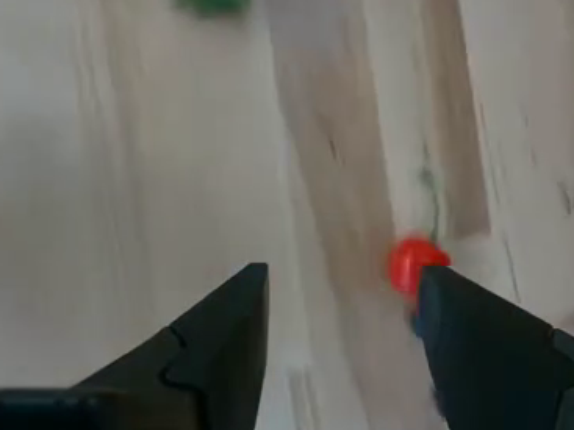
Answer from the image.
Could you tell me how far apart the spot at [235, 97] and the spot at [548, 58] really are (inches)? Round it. 6 in
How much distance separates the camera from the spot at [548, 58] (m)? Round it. 0.23 m
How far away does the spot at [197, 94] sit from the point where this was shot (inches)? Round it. 9 in
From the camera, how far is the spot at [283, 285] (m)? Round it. 0.22 m
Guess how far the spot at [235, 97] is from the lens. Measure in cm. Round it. 22 cm
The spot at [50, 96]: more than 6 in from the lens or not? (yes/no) Yes
